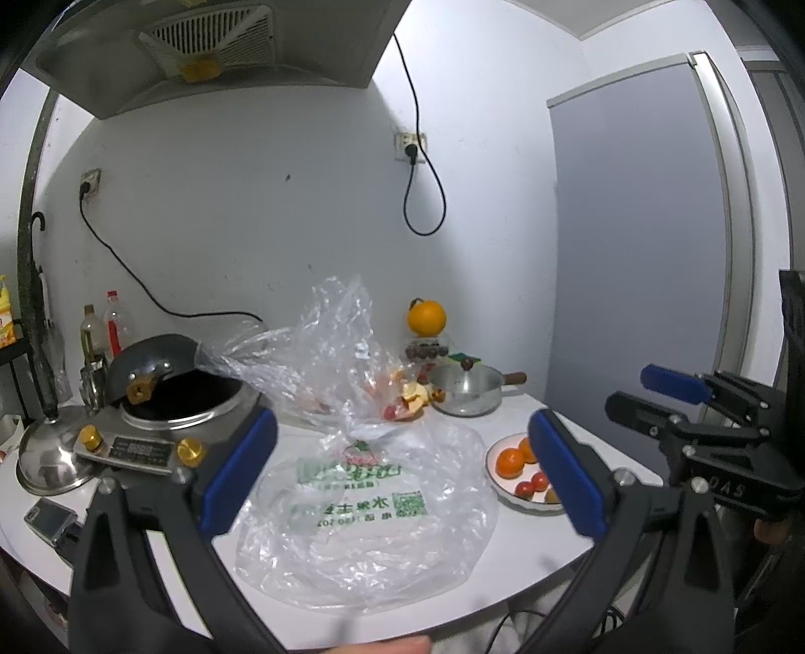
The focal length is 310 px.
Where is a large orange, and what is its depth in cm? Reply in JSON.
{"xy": [426, 314], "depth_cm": 73.9}
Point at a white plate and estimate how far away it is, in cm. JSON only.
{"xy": [521, 502], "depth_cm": 32.2}
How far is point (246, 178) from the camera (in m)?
0.656
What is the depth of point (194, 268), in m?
0.661
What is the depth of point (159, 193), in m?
0.582
